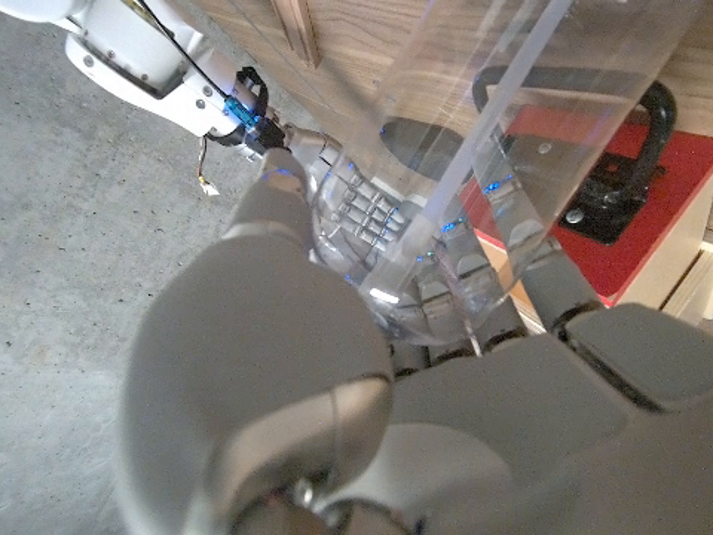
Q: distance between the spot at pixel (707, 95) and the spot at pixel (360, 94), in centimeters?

38.1 centimeters

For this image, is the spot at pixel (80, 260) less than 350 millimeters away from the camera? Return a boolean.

false

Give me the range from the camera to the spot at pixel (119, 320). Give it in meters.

0.859 meters

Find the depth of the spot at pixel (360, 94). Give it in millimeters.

451 millimeters

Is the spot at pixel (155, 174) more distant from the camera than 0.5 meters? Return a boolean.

true

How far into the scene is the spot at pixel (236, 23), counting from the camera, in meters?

0.578 meters

